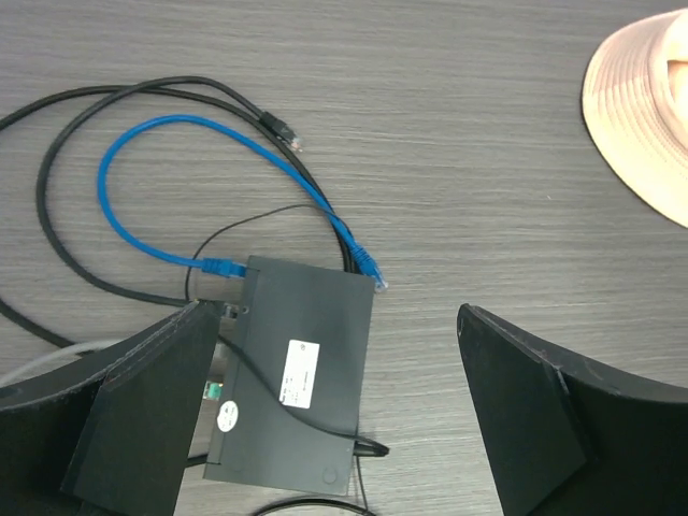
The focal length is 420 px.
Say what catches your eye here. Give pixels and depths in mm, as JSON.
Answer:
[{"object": "switch port", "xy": [244, 274], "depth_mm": 328}, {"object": "plug", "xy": [223, 263], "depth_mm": 325}]

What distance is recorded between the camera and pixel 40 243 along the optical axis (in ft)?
1.081

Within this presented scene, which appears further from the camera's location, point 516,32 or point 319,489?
point 516,32

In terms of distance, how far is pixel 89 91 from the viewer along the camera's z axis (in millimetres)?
362

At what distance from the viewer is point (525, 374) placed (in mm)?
97

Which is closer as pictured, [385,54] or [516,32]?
[385,54]

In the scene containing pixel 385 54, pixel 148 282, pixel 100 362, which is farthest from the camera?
pixel 385 54

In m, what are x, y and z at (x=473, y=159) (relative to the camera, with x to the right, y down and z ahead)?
(0.124, -0.097, 0.405)

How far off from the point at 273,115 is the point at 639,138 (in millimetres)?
356

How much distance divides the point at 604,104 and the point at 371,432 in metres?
0.393

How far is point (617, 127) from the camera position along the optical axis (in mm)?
418

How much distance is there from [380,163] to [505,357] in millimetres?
304

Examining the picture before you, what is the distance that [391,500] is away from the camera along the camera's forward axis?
0.319m

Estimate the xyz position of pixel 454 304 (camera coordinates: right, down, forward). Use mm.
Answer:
(95, 38, 366)

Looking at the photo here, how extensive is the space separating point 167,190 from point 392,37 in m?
0.271

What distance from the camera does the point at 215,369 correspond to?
0.323 meters

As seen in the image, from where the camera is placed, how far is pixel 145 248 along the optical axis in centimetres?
32.6

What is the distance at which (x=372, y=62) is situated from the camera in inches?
16.40
